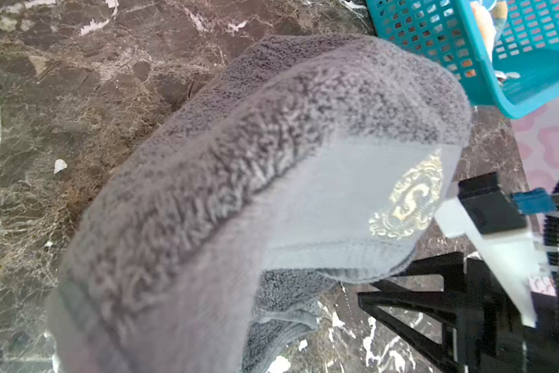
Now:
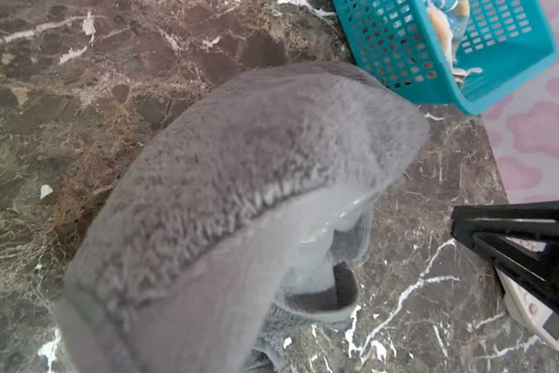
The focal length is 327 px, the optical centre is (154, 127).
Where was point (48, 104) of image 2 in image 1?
[66, 76]
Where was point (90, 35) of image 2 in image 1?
[113, 8]
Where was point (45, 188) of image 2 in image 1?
[59, 163]
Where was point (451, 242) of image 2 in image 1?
[476, 254]
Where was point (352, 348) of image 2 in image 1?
[370, 357]
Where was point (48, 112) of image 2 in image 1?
[66, 84]
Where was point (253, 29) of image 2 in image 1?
[281, 16]
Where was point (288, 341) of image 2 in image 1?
[304, 344]
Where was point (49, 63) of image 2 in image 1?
[70, 33]
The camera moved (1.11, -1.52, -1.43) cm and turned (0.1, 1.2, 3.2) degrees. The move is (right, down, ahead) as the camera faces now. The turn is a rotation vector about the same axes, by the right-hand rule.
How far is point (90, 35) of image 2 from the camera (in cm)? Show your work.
In image 1: (113, 8)
Lens distortion: small, but non-square pixels can throw off triangulation
Estimated depth ≈ 29.6 cm
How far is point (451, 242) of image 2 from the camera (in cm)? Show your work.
In image 1: (476, 254)
Lens distortion: small, but non-square pixels can throw off triangulation
Estimated depth ≈ 46.0 cm
